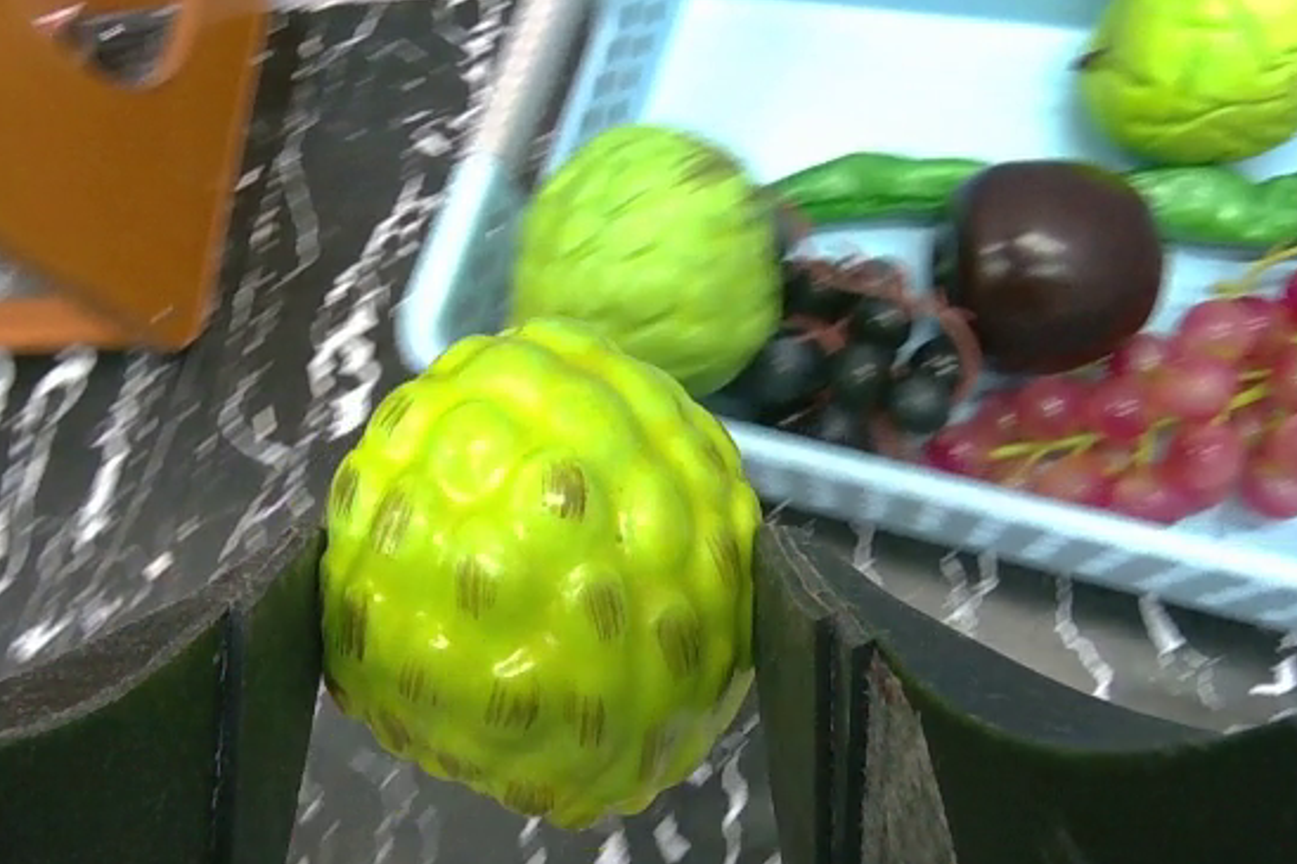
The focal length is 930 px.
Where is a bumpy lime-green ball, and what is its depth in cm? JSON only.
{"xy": [543, 519], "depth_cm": 11.6}
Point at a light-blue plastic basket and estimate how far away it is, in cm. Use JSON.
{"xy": [805, 15], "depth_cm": 34.8}
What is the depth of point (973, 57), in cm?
32.7
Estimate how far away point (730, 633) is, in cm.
13.2
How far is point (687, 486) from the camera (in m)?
0.132
